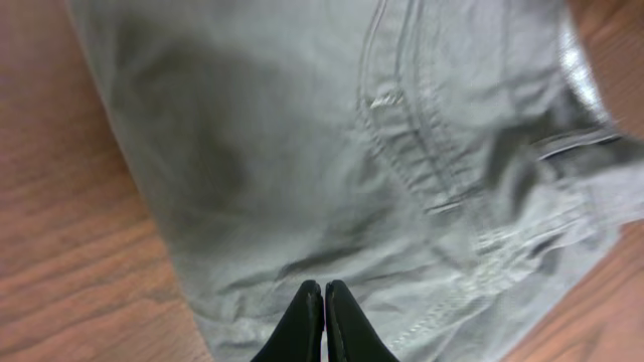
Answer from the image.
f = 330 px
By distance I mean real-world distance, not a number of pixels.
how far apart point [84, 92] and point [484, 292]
9.8 inches

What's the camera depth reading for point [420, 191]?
7.2 inches

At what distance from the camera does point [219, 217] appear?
6.8 inches

